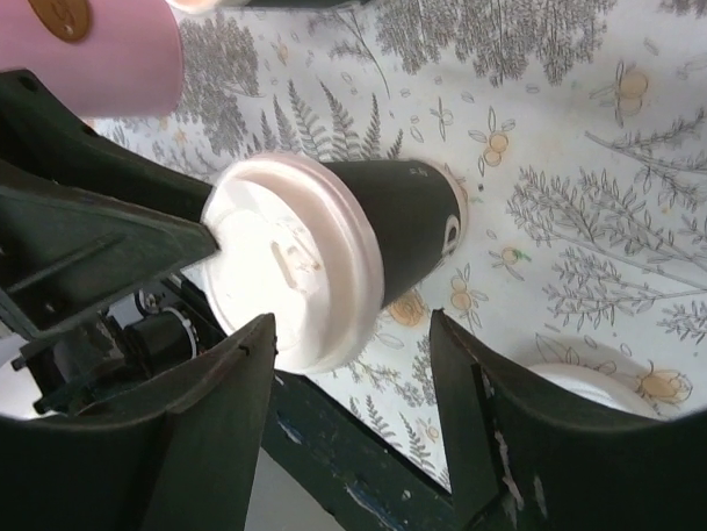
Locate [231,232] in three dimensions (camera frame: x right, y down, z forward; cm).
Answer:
(-4.8, -1.3, 18.1)

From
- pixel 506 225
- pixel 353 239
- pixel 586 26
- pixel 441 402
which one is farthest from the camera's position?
pixel 506 225

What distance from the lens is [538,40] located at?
20.1 cm

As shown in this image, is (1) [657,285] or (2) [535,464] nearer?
(2) [535,464]

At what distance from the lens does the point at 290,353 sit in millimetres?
175

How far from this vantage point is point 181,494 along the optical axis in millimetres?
71

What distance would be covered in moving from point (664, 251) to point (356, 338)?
13.7cm

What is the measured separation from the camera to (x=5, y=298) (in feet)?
0.582

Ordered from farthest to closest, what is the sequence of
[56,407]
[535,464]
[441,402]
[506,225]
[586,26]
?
[56,407] > [506,225] > [586,26] > [441,402] > [535,464]

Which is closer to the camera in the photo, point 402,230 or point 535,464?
point 535,464

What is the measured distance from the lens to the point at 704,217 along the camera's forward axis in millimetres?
179

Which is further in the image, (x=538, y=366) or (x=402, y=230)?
(x=538, y=366)

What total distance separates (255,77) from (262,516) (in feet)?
1.528

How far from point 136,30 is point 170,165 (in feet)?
0.410

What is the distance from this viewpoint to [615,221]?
200mm

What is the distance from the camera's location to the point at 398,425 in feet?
1.078

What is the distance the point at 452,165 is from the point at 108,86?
278 mm

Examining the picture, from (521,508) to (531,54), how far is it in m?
0.198

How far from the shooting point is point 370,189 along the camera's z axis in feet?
0.606

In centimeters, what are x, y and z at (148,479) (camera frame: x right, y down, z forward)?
(-2.7, 2.8, 5.9)

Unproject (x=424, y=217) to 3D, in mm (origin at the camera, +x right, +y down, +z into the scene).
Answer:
(33, -22, 210)

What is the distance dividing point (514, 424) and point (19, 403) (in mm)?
430

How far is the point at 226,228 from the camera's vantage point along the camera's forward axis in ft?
0.598
